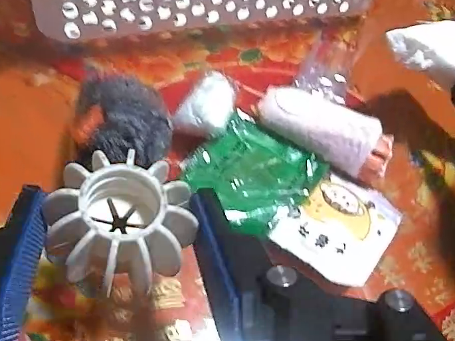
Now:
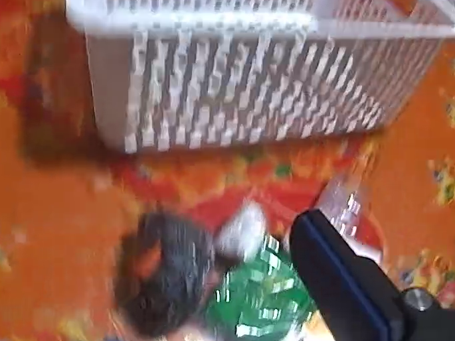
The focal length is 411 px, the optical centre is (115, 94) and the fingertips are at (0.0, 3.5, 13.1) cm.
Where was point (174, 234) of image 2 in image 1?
[115, 90]
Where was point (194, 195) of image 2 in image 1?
[149, 81]
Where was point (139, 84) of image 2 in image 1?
out of view
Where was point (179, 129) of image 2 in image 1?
[123, 5]
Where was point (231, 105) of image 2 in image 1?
out of view
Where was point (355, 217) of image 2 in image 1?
[341, 90]
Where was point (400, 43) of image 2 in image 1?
out of view
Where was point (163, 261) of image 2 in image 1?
[104, 122]
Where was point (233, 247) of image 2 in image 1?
[197, 118]
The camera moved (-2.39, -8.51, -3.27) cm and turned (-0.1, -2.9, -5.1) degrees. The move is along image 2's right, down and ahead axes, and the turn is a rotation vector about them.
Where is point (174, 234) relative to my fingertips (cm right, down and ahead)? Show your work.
In image 1: (115, 90)
Lens distortion: small
Without the rotation = (115, 90) rotated by (0.1, 2.9, 5.1) degrees = (136, 90)
Shift in y = 90 - 234 = -144 px
Pixels from centre = 90 - 94 = -4 px
Depth = (focal length * move down - pixels from centre * move ahead) / shift = (411 * (-8.51) - (-4) * (-3.27)) / (-144) = (-3497.61 - 13.08) / (-144) = -3510.69 / (-144) = 24.4 cm
Right of the camera ≈ 3.7 cm
Down from the camera ≈ 8.8 cm
Offset = (right, down, depth) - fingertips = (3.7, 8.8, 24.4) - (0.0, 3.5, 13.1) = (3.7, 5.3, 11.3) cm
Is that point where the fingertips would close? no
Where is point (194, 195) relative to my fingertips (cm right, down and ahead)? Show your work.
In image 1: (149, 81)
Lens distortion: small
Without the rotation = (149, 81) rotated by (0.1, 2.9, 5.1) degrees = (171, 84)
Shift in y = 84 - 195 = -111 px
Pixels from centre = 84 - 94 = -10 px
Depth = (focal length * move down - pixels from centre * move ahead) / shift = (411 * (-8.51) - (-10) * (-3.27)) / (-111) = (-3497.61 - 32.7) / (-111) = -3530.31 / (-111) = 31.8 cm
Right of the camera ≈ 6.3 cm
Down from the camera ≈ 8.1 cm
Offset = (right, down, depth) - fingertips = (6.3, 8.1, 31.8) - (0.0, 3.5, 13.1) = (6.3, 4.6, 18.7) cm
Is that point where the fingertips would close? no
